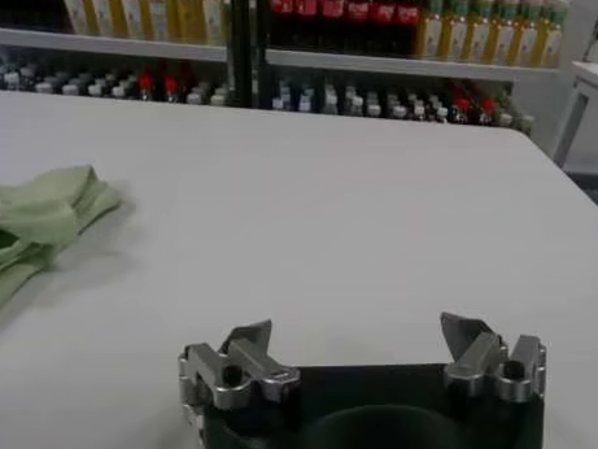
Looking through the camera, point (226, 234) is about 364 millimeters away.
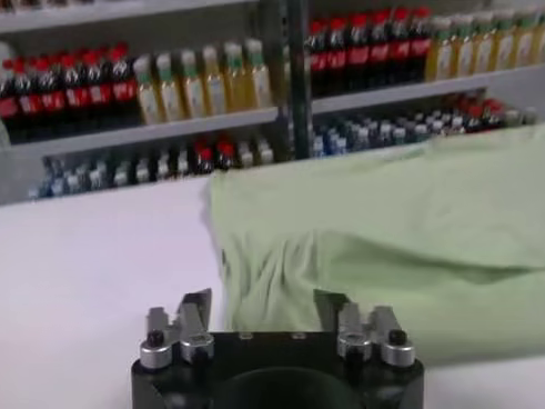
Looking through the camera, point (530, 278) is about 292 millimeters away.
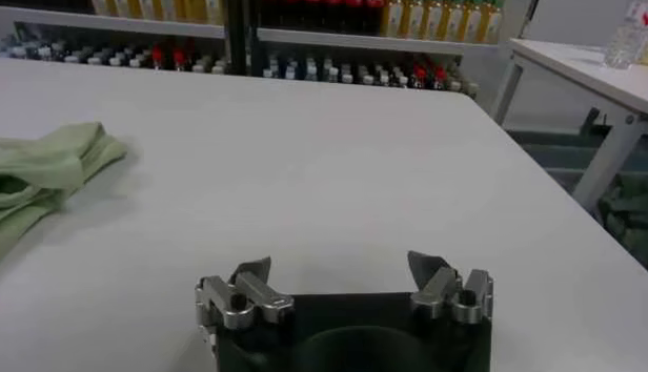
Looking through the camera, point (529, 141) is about 2171 millimeters away.
